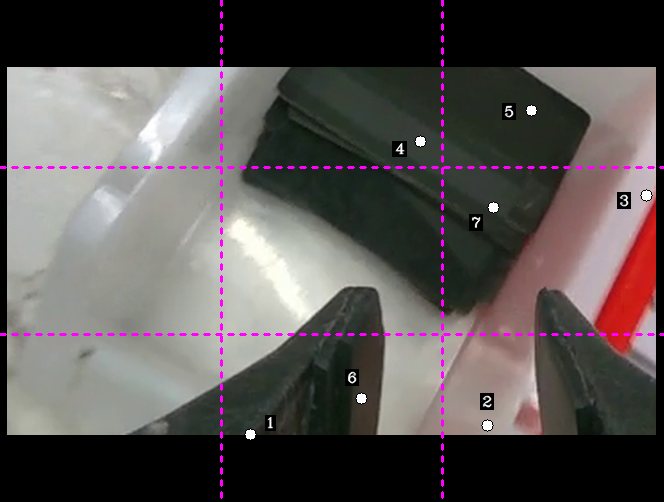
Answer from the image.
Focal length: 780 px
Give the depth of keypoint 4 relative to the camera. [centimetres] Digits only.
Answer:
25.6
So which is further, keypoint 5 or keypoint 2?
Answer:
keypoint 5
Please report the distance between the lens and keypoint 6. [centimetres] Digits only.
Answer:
12.7
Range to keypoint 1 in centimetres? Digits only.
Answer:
8.3
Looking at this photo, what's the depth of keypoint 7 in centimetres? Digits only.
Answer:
25.5
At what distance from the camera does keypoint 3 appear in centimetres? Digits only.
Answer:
19.9
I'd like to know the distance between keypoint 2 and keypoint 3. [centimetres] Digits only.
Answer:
7.5
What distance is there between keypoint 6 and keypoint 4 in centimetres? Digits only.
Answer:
14.5
